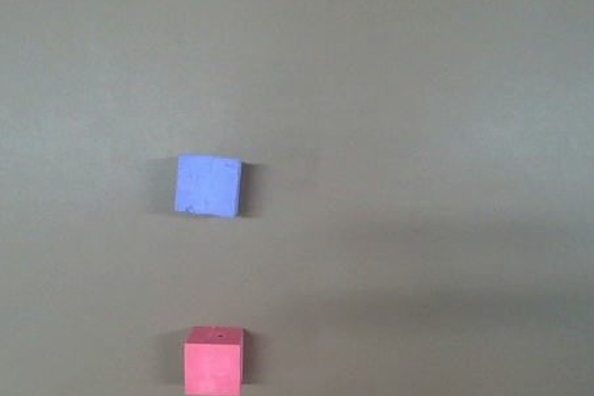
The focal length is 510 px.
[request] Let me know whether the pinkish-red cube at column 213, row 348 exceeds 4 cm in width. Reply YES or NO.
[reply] YES
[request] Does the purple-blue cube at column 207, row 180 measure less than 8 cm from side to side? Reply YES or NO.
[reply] YES
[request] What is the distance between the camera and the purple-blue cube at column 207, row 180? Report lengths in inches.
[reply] 20.2 in or so.
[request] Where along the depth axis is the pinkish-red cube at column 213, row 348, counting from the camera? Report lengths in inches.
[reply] It's 21.4 in away.
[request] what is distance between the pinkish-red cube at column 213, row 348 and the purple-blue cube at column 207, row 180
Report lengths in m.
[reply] 0.177 m
